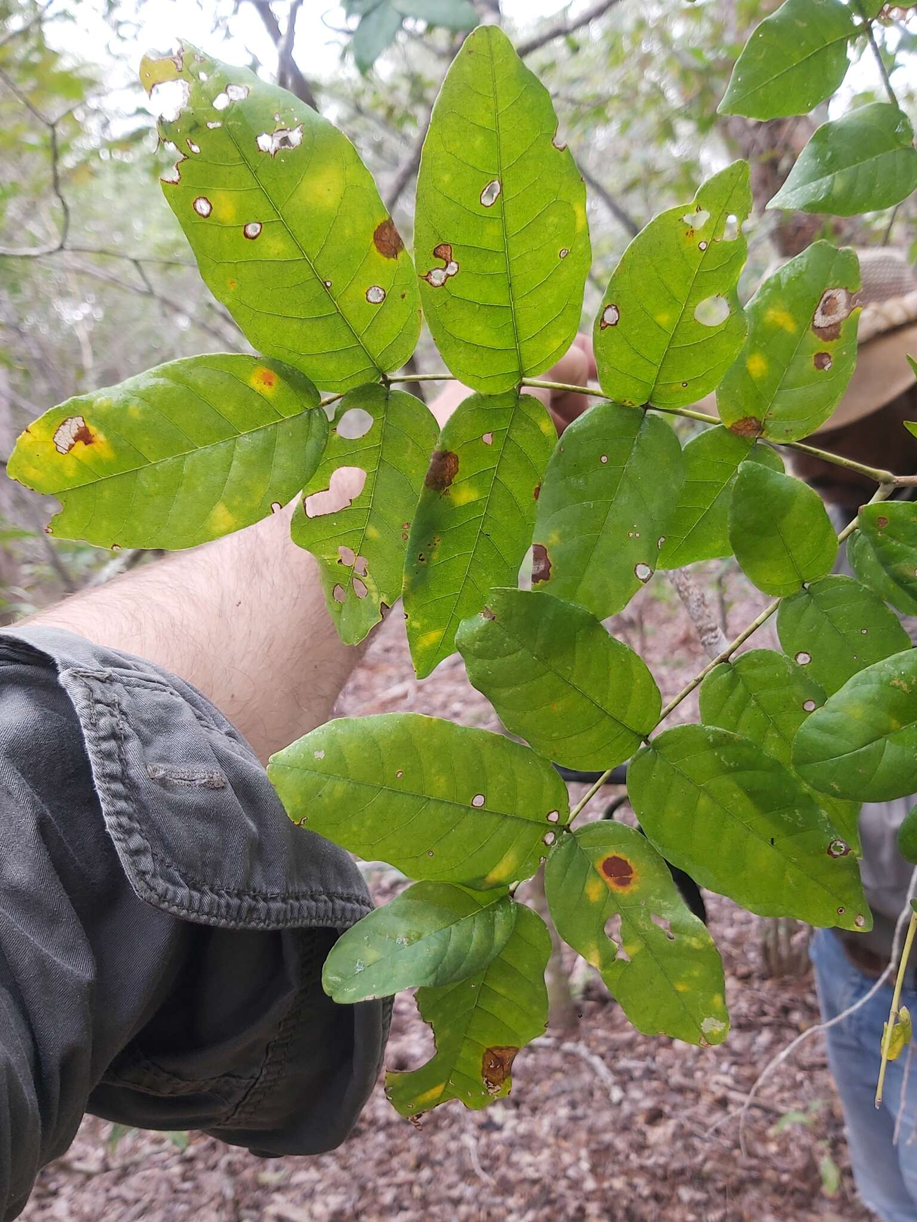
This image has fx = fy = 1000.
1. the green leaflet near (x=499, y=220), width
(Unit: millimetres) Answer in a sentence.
The physical width of the green leaflet near (x=499, y=220) comes out to 45 millimetres.
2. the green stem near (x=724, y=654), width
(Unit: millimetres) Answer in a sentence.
The physical width of the green stem near (x=724, y=654) comes out to 3 millimetres.
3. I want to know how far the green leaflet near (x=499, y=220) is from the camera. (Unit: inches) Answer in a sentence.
The green leaflet near (x=499, y=220) appears at a camera distance of 10.3 inches.
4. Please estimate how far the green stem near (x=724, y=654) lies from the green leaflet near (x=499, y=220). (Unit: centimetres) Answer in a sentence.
The segment joining the green stem near (x=724, y=654) and the green leaflet near (x=499, y=220) has a length of 14.2 centimetres.
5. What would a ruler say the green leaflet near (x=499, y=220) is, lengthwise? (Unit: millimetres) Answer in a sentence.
The real-world length of the green leaflet near (x=499, y=220) comes to approximately 96 millimetres.
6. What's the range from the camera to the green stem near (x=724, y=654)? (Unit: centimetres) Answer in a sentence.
The green stem near (x=724, y=654) is at a depth of 30.5 centimetres.
